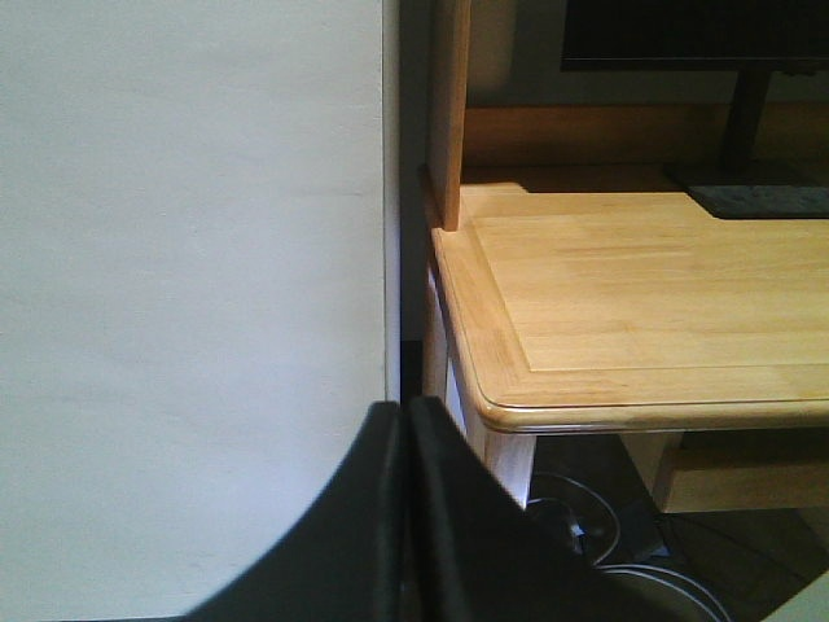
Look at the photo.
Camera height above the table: 29 cm.
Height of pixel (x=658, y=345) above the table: 0 cm.
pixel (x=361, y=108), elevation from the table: 13 cm.
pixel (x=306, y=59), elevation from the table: 18 cm.
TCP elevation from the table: 20 cm.
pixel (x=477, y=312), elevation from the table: 0 cm.
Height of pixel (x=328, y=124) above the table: 12 cm.
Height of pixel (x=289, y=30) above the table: 21 cm.
